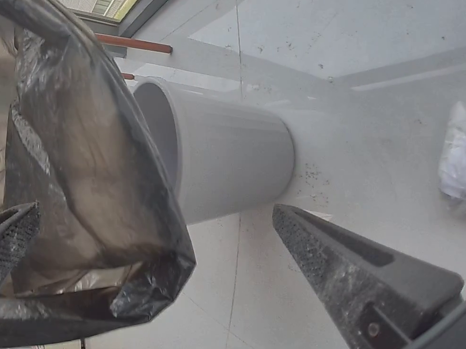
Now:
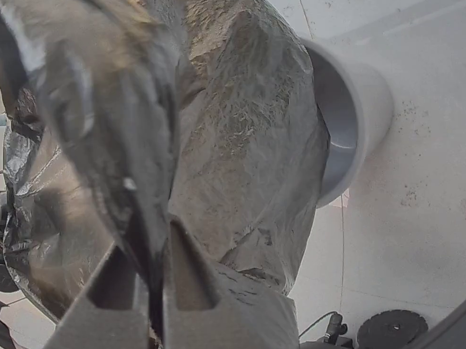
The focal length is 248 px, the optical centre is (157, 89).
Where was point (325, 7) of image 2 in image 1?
[257, 51]
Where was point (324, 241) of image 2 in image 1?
[220, 279]
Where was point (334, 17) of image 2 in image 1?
[263, 63]
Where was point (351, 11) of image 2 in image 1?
[278, 59]
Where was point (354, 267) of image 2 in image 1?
[239, 314]
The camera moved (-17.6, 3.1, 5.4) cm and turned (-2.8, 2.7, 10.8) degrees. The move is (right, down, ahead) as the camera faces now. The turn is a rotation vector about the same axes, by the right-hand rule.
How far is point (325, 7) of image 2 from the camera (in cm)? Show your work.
In image 1: (257, 51)
Lens distortion: too large to triangulate
Estimated depth ≈ 42.0 cm
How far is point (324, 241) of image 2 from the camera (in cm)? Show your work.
In image 1: (220, 279)
Lens distortion: too large to triangulate
Estimated depth ≈ 42.1 cm
